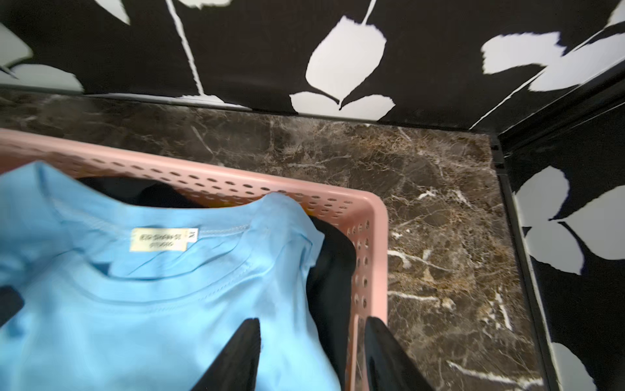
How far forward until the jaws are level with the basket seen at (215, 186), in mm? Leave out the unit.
103
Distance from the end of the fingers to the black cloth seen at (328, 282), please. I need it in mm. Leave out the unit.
80
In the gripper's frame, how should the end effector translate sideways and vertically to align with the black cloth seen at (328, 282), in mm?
right by 14, then down by 44
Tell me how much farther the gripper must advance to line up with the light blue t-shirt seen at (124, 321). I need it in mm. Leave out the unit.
41
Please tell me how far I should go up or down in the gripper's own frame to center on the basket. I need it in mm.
up by 17
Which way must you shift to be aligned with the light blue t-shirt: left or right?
left
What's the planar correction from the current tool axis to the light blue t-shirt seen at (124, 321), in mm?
left by 134, then down by 55
